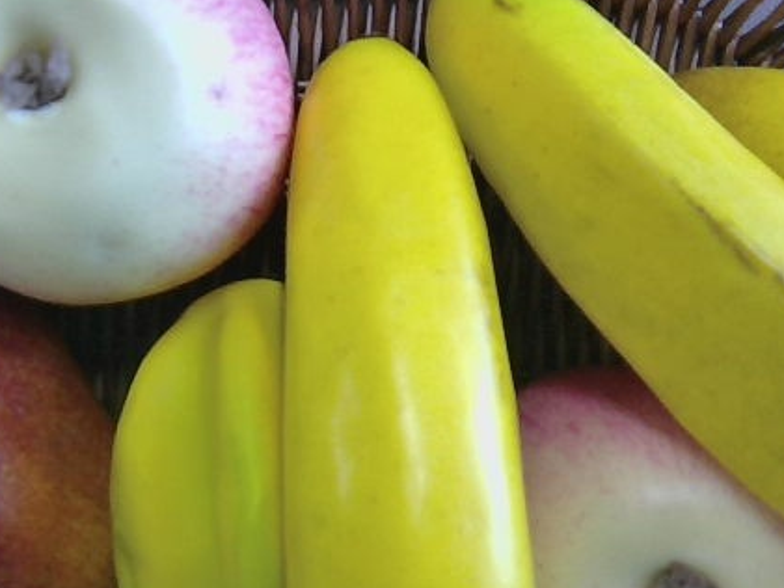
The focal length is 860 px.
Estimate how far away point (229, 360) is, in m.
0.158
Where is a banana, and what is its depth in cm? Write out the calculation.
Position in the image: (768, 330)
Opposite edges: (624, 356), (781, 180)
Size in the image = √((781 − 624)² + (356 − 180)²) = 236 px
True size ≈ 4.1 cm
Distance = focal length × true size / size in the image = 860 × 4.1 / 236 = 14.9 cm
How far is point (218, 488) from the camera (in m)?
0.154
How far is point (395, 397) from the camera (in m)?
0.129
